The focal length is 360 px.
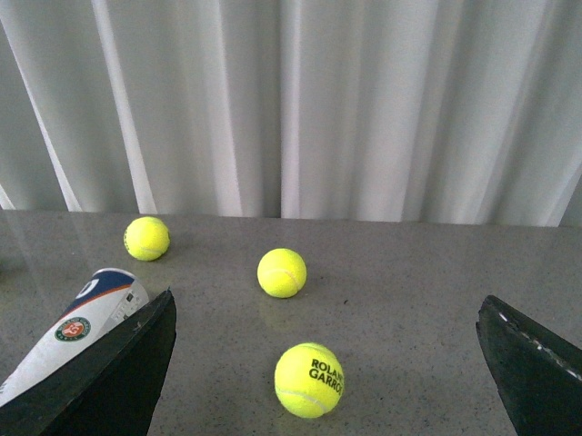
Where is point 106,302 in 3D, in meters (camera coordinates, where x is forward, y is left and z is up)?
(0.399, 0.205, -0.088)

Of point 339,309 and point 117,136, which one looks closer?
point 339,309

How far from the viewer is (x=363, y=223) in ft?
2.29

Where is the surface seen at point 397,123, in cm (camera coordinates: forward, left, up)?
(60.5, -17.8, 16.7)

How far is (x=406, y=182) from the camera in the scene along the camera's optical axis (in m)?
0.67

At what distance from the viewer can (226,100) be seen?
0.58 m

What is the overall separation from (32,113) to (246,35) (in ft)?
1.33

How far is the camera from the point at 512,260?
60.1cm

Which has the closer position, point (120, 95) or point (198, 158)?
point (120, 95)

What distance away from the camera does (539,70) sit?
570 millimetres

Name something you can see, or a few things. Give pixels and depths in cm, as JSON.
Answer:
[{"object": "can", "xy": [77, 329], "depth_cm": 36.3}]

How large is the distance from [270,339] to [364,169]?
0.37m

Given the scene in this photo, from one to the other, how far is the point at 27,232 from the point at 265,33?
1.796 ft

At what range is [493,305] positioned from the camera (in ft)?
0.30

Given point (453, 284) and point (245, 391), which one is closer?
point (245, 391)

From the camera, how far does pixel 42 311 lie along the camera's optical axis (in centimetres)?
48.3

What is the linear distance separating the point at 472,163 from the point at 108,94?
2.121ft

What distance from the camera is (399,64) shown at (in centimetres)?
55.8
